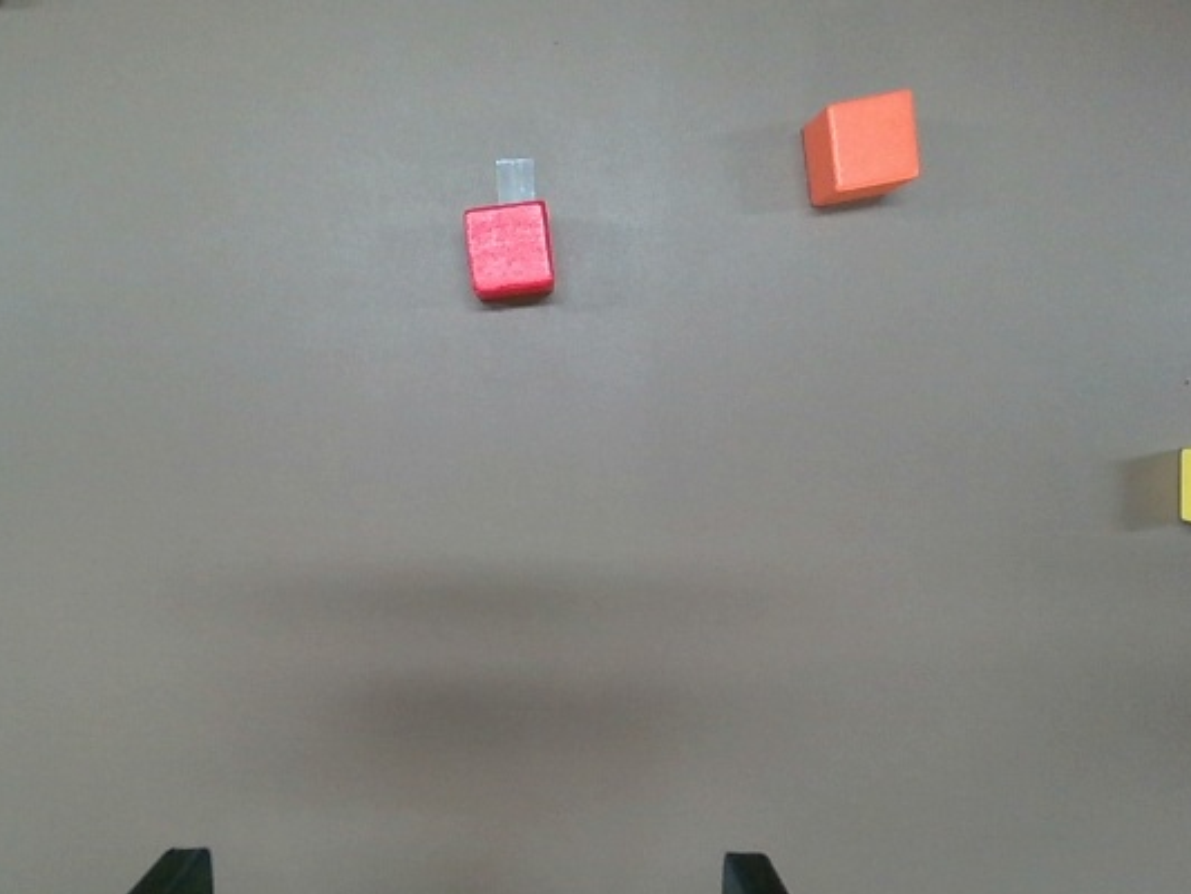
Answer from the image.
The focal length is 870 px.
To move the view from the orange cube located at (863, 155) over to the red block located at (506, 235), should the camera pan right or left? left
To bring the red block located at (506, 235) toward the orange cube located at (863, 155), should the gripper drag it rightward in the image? yes
